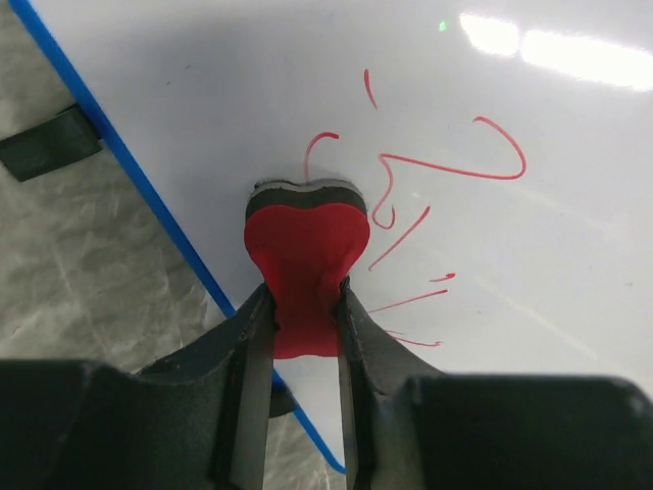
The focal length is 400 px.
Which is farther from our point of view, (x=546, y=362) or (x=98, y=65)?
(x=546, y=362)

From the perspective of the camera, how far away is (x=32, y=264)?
146 millimetres

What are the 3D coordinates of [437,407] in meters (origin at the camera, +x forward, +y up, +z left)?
(0.034, -0.014, -0.010)

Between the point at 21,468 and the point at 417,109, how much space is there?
0.123 m

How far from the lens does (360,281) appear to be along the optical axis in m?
0.165

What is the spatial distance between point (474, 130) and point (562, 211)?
0.156ft

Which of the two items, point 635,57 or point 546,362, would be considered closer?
point 635,57

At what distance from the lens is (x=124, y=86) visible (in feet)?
0.397

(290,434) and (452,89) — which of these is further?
(290,434)

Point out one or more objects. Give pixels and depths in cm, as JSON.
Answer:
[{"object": "red eraser", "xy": [304, 260], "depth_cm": 12.8}]

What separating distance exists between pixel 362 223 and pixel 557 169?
2.78 inches

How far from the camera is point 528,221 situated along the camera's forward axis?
14.6cm

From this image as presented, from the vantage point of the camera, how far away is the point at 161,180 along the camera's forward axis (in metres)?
0.137

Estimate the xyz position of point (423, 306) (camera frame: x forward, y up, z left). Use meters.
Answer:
(0.173, -0.026, -0.043)

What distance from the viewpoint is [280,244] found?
124mm

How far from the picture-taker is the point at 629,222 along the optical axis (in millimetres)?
141

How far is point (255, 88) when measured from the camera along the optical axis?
121mm

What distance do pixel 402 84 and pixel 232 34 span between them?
52 mm
